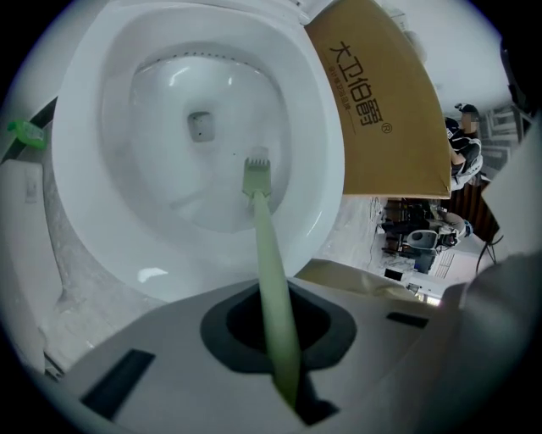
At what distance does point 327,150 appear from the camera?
0.561 feet

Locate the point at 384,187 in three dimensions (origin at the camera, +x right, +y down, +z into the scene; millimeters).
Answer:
(404, -108, 368)

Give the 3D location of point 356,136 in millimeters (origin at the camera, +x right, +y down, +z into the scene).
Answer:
(299, -288, 356)

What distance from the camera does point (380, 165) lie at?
342 millimetres

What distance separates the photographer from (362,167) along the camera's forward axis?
0.396m

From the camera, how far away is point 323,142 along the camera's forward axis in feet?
0.560

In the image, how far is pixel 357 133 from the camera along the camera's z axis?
350mm

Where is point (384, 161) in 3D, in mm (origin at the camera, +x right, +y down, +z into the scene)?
(376, -189, 326)

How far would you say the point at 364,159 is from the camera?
14.86 inches

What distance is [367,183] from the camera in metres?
0.411

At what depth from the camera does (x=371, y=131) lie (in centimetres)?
31.1

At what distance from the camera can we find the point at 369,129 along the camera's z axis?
1.023 feet
